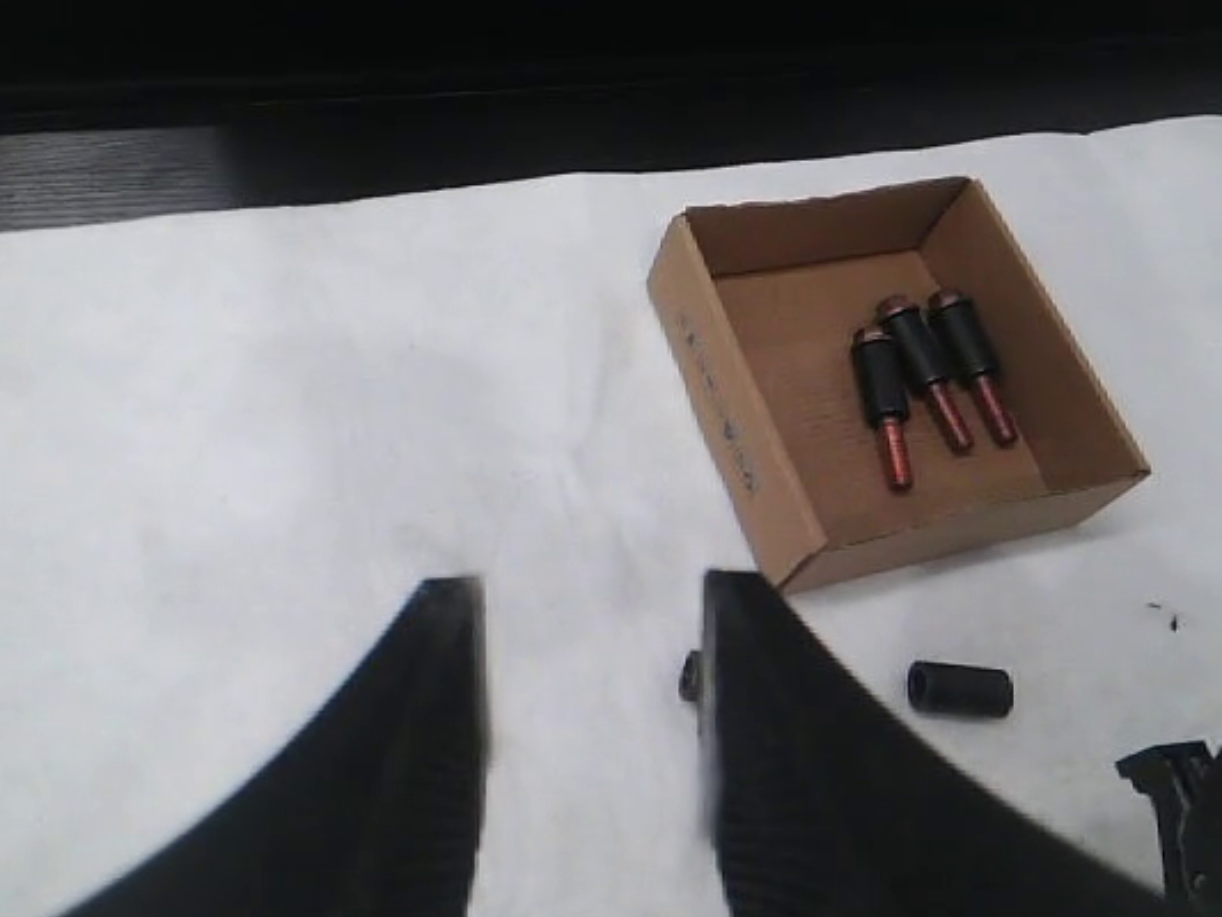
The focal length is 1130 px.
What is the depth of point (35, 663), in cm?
37.1
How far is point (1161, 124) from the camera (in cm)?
63.7
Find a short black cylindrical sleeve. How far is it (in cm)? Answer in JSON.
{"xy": [957, 688], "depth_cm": 41.4}
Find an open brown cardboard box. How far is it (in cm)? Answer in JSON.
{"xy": [716, 383], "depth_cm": 45.0}
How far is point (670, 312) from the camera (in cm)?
47.9
